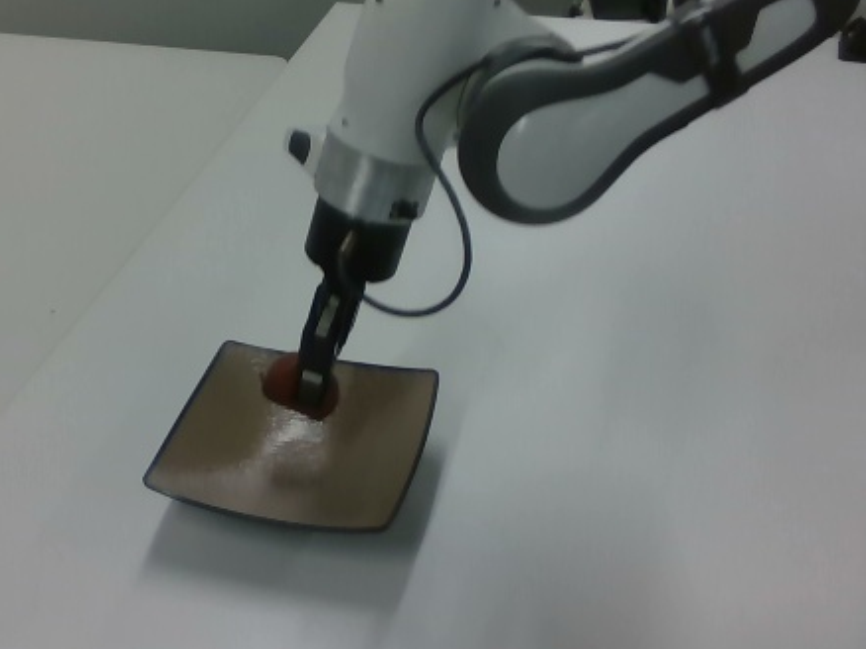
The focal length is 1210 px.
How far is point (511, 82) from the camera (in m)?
0.768
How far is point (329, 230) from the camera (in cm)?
89.5
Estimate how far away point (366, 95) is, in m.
0.837
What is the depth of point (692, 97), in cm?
74.7
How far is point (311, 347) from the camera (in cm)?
91.8
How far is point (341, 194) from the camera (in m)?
0.871
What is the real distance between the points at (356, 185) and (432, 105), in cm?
7.7
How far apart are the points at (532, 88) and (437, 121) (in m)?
0.106
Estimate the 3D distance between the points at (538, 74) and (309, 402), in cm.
33.6
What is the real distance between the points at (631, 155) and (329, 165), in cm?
21.7
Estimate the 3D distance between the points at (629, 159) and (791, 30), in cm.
12.0
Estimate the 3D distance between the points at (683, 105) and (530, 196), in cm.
10.7
